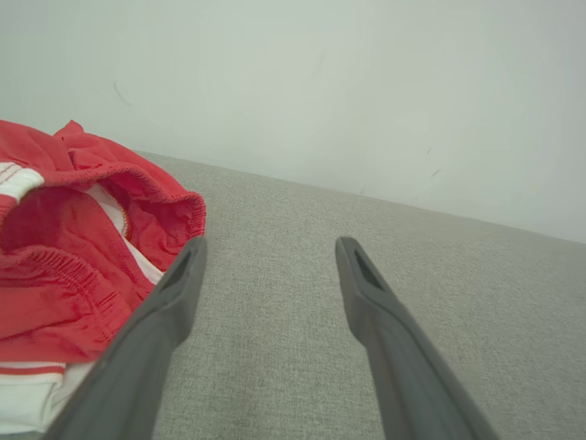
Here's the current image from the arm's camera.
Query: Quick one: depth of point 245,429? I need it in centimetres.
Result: Approximately 16.5 cm
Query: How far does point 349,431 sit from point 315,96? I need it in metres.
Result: Approximately 0.466 m
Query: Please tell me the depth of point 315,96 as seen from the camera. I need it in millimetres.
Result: Approximately 522 mm
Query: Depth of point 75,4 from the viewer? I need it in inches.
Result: Approximately 17.0 in
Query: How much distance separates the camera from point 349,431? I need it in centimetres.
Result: Approximately 17.8 cm
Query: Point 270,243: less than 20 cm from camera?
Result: No
